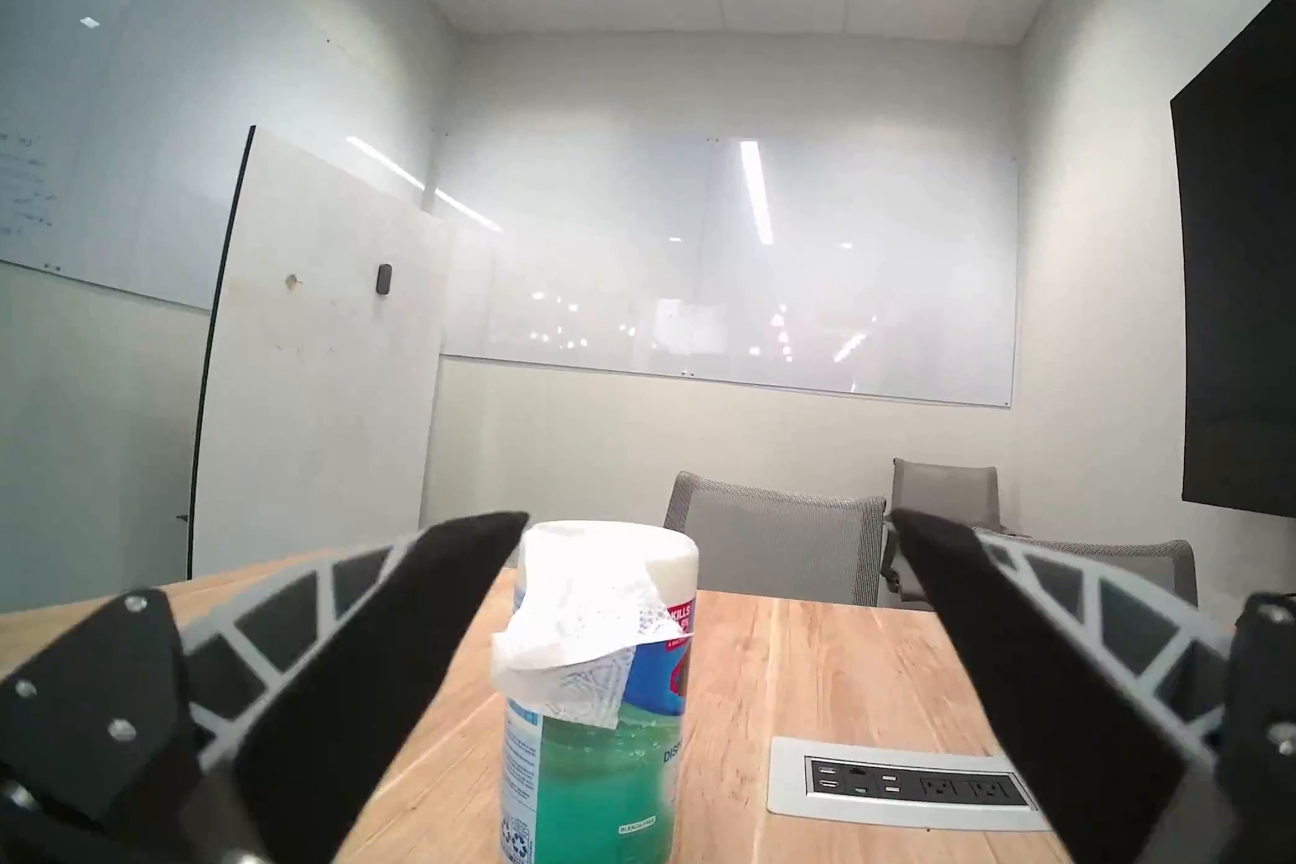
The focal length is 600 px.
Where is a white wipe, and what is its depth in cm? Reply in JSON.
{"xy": [590, 604], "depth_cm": 28.7}
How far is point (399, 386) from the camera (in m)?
2.608
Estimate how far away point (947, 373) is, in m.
2.736
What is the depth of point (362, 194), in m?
2.255
